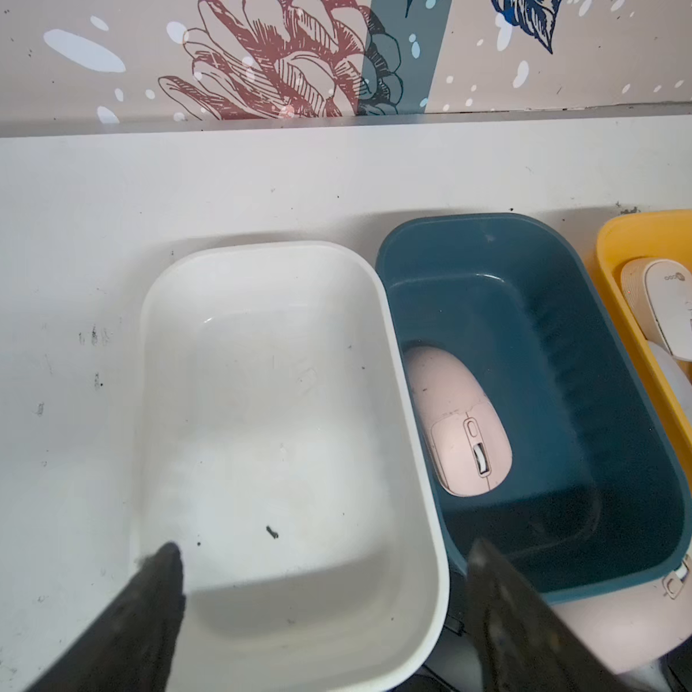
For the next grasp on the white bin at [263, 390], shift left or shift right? left
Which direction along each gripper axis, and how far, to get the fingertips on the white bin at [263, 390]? left: 4.6 centimetres, down: 8.1 centimetres, forward: 18.9 centimetres
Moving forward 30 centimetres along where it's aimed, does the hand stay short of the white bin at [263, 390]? no
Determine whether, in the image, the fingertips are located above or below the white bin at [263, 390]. below
